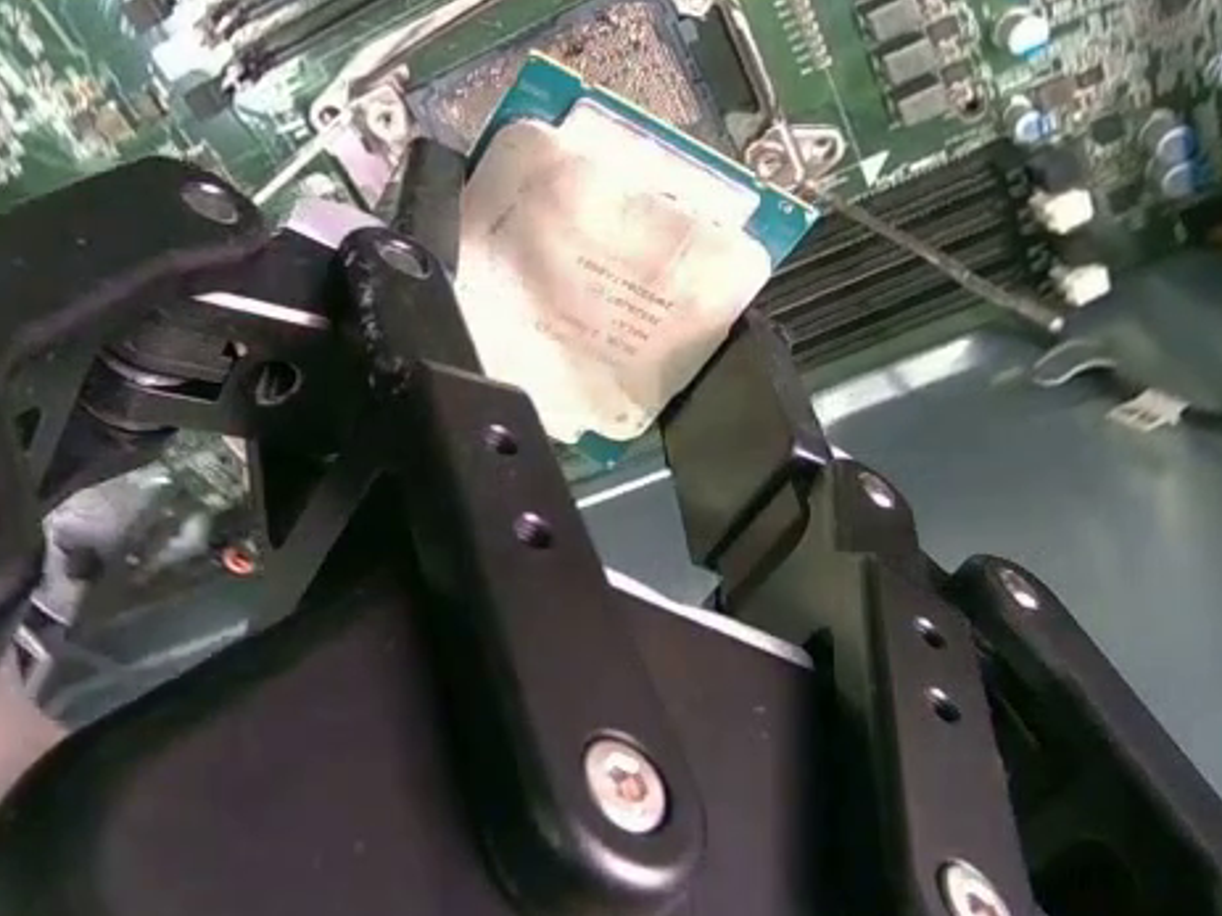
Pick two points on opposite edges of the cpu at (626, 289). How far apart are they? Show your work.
Actual size ≈ 4.3 cm
Edges: (461, 192), (719, 343)
Size in the image = √((719 - 461)² + (343 - 192)²) = 299 px
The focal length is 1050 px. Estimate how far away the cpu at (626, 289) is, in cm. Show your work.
Distance = focal length · actual size / size in the image = 1050 · 4.3 / 299 = 15.1 cm
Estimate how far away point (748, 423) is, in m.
0.142
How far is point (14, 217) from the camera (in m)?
0.091
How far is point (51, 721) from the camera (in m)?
0.065
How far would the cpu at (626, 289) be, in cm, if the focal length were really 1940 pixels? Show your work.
Distance = focal length · actual size / size in the image = 1940 · 4.3 / 299 = 27.9 cm
